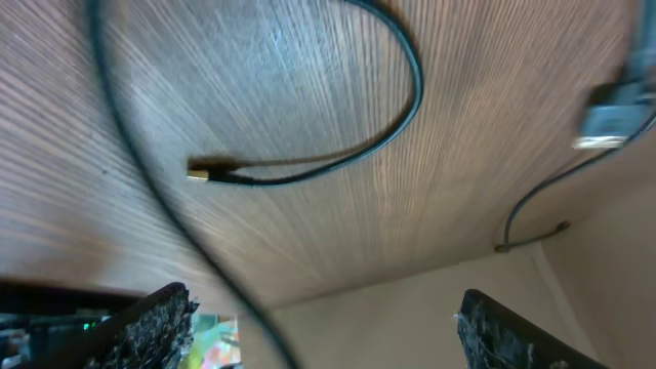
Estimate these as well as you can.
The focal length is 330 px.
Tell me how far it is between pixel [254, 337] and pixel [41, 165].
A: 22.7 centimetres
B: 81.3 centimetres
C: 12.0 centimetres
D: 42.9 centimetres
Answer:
B: 81.3 centimetres
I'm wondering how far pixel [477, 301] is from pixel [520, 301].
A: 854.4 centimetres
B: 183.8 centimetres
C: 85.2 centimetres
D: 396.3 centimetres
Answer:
C: 85.2 centimetres
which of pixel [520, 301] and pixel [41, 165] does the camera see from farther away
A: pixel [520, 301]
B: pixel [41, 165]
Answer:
A: pixel [520, 301]
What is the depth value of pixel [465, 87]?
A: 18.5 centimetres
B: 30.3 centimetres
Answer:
A: 18.5 centimetres
